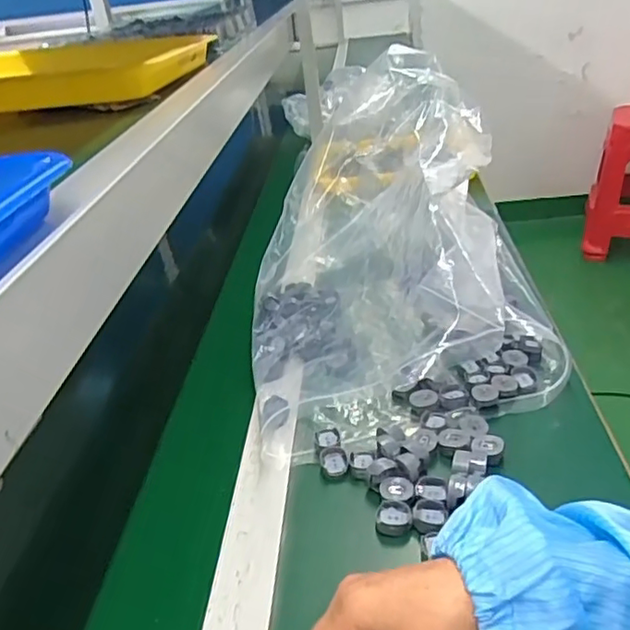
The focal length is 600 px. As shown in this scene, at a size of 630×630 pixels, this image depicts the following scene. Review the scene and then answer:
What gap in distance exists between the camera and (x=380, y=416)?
0.603 m

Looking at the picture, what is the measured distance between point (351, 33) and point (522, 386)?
247.6cm

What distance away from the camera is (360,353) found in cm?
68.3

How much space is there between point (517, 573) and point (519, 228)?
2.368 meters

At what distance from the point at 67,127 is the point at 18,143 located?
64mm

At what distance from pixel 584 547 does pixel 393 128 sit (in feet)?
1.982

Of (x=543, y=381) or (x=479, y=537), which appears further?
(x=543, y=381)

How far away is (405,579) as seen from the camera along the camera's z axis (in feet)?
1.158

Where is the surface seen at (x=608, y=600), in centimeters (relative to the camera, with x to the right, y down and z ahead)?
(17.1, 16.6, 35.0)

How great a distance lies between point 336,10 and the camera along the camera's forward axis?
265.0 cm

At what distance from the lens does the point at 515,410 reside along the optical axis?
1.934ft

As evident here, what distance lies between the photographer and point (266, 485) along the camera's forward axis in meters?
0.543

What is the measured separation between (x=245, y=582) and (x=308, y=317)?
13.83 inches

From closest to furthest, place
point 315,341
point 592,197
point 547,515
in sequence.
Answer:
point 547,515 < point 315,341 < point 592,197

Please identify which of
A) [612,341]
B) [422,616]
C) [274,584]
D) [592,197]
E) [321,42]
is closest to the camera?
[422,616]

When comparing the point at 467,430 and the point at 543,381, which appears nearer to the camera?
the point at 467,430

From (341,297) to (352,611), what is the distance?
0.495 meters

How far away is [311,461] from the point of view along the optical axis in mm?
568

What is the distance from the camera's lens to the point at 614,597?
1.149 feet

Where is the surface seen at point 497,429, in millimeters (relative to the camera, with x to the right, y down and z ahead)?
(173, 108, 572)

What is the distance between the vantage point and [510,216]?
249.9 centimetres

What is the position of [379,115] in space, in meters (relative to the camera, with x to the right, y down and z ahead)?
(0.088, -0.272, 0.823)

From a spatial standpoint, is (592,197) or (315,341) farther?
(592,197)
